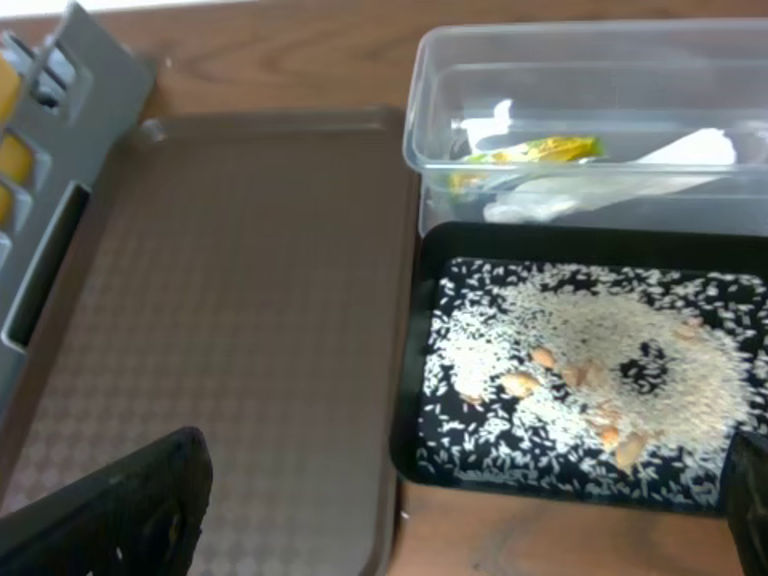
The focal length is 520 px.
What's the sideways correction so the jaws line up with the black tray located at (736, 255)? Measure in cm. Digits only. Count right as positive.
19.9
do i go right to grab the dark brown serving tray located at (220, 327)? (yes/no)
no
Would the gripper still be short of the black tray located at (736, 255) after advancing 10 centimeters in the direction it points? (yes/no)
yes
How far forward of the tool tip is the dark brown serving tray located at (220, 327), along the tool axis? Measure in cm. Digits only.
28.6
